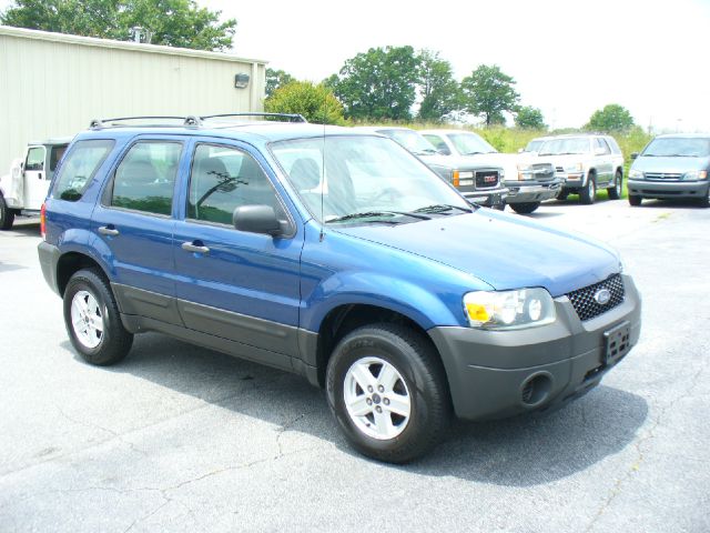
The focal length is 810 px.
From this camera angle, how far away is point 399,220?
4738 mm

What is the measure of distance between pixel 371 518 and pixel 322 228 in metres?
1.61

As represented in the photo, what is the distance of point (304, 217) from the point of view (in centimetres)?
454

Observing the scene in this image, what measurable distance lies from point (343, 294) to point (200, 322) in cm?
128

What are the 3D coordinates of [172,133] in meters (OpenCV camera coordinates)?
(-1.22, -0.89, 5.46)

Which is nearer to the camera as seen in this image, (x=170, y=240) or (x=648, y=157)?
(x=170, y=240)

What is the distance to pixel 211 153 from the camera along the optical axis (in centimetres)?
516

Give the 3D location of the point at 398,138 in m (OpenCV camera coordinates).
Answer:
(0.86, -2.52, 16.03)

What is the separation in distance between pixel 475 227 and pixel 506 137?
32603 mm

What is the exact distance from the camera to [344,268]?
4.28 meters

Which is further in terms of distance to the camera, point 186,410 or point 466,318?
point 186,410

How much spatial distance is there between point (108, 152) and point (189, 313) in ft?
5.07

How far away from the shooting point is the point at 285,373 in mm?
5770

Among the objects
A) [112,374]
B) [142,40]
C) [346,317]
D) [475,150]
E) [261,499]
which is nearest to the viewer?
[261,499]

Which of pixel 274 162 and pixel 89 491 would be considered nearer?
pixel 89 491

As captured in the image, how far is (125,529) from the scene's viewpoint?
3539mm

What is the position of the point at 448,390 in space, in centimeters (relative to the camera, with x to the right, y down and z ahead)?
(46, 61, 402)

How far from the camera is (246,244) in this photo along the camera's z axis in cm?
472

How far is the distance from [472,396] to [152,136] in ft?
9.85

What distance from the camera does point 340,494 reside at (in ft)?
12.6

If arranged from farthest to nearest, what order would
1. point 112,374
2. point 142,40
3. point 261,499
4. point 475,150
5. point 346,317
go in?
point 142,40
point 475,150
point 112,374
point 346,317
point 261,499

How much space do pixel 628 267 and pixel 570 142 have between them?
11667 millimetres

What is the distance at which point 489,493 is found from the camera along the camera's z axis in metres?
3.84
